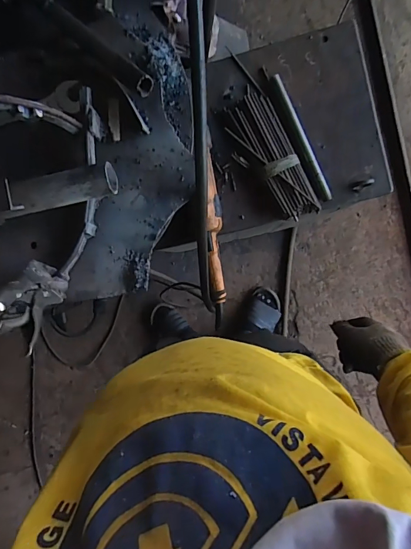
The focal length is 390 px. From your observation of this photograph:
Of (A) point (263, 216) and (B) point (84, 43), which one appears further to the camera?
(A) point (263, 216)

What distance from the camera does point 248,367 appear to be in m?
0.310

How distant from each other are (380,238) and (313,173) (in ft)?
2.040

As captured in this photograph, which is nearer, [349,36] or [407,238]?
[349,36]

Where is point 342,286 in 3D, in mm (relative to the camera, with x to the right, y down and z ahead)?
(437, 38, 1229)

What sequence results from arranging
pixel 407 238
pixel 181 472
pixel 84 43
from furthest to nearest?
1. pixel 407 238
2. pixel 84 43
3. pixel 181 472

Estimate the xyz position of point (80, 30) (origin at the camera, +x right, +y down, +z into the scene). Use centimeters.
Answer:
(-13.1, -25.5, 40.4)

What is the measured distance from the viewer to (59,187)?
0.377m

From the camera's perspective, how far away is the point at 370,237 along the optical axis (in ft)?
3.965

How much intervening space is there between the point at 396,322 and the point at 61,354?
1097mm

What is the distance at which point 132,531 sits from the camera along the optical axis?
0.210 meters

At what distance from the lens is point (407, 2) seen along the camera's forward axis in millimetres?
1183

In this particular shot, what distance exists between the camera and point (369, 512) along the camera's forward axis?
0.136 meters

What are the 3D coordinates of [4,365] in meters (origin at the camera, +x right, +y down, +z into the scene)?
(-0.689, 0.311, 1.323)

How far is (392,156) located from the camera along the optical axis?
1177mm

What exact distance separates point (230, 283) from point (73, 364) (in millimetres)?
595

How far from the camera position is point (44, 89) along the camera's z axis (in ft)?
1.389

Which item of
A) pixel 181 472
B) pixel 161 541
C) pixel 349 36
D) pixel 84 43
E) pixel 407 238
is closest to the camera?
pixel 161 541

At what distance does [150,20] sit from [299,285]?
936 millimetres

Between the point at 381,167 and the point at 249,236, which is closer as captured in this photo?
the point at 381,167

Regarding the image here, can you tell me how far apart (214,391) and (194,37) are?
0.951 ft

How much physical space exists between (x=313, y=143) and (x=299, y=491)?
0.633 meters

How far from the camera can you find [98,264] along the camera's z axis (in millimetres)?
421
